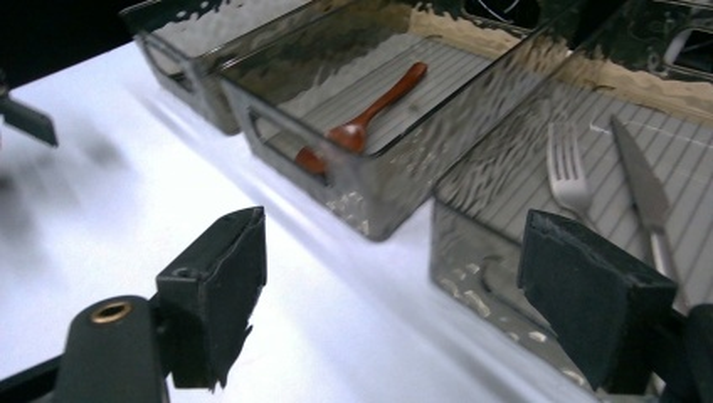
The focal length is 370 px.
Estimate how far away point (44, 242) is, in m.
0.274
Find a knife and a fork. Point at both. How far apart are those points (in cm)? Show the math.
Knife: pixel (643, 183), depth ~ 24.3 cm
Fork: pixel (567, 172), depth ~ 25.9 cm
Difference in the image plane ~ 4.3 cm
Depth difference = 25.9 - 24.3 = 1.6 cm
Straight-line distance = sqrt(difference in the image plane**2 + depth difference**2) = sqrt(4.3**2 + 1.6**2) = 4.6 cm
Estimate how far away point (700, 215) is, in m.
0.226
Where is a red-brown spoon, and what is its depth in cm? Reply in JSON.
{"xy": [350, 136], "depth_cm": 28.4}
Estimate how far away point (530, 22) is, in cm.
33.3
